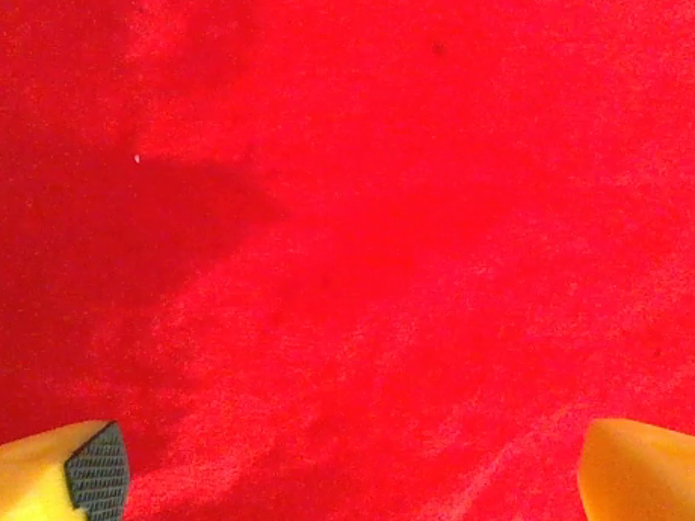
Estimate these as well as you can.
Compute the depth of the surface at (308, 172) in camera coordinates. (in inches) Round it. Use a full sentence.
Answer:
From the look of it, the surface at (308, 172) is 6 inches from the camera.
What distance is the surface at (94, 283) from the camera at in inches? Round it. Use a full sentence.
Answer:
From the look of it, the surface at (94, 283) is 5 inches from the camera.
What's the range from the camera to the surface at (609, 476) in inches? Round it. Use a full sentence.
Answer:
In this image, the depth of the surface at (609, 476) is roughly 3 inches.
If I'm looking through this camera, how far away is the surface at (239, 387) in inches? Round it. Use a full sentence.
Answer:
The estimated depth of the surface at (239, 387) from the camera is 6 inches.
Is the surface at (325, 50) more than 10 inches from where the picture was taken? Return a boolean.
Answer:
False
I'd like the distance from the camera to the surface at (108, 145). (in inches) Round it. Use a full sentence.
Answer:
The camera is separated from the surface at (108, 145) by 5 inches.
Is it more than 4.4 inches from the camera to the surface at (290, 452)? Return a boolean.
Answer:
True
